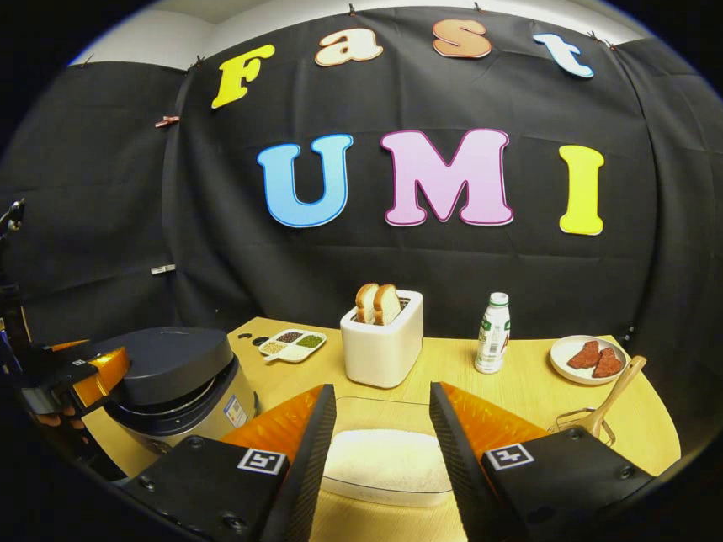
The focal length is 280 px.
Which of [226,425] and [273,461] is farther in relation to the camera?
[226,425]

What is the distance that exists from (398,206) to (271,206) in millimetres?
411

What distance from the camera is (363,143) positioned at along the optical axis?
2.364ft

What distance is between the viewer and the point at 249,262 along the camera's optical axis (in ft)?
2.822

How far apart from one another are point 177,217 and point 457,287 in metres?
1.014

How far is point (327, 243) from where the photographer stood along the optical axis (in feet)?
2.721

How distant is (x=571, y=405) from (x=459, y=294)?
1.618 feet

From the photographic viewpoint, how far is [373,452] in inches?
12.54

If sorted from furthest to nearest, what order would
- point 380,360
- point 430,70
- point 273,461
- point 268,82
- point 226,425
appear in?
point 268,82 → point 430,70 → point 380,360 → point 226,425 → point 273,461

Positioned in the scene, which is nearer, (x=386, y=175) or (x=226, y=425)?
(x=226, y=425)

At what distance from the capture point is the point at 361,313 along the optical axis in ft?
1.746

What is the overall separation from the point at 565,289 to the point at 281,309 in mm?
950

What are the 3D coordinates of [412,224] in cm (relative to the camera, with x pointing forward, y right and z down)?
(75.3, 14.6, -15.2)

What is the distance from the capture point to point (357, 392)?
1.691ft

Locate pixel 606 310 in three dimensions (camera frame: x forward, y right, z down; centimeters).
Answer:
(63.9, 84.1, 16.4)

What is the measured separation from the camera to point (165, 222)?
81.4cm

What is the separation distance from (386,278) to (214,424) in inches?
25.78

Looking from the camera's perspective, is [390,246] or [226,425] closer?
[226,425]

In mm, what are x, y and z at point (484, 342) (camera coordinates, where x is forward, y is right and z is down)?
(511, 257, 174)

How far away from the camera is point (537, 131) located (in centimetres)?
57.6

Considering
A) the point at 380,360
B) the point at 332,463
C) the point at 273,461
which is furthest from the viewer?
the point at 380,360

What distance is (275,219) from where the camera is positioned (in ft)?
2.763

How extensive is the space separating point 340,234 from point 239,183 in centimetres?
42.2
